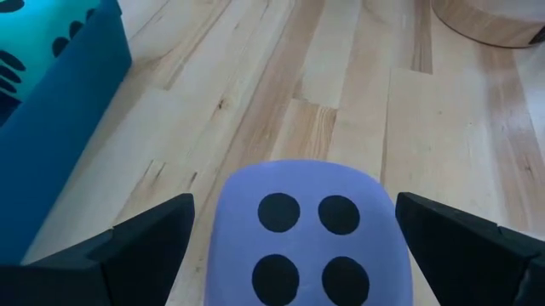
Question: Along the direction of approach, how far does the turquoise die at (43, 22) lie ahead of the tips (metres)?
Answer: about 0.101 metres

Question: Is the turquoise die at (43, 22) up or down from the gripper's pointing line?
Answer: up

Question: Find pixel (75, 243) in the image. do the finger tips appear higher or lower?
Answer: higher

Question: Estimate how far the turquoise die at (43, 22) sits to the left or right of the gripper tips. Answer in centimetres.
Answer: 16.2 centimetres to the left

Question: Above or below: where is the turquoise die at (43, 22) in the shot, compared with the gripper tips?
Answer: above

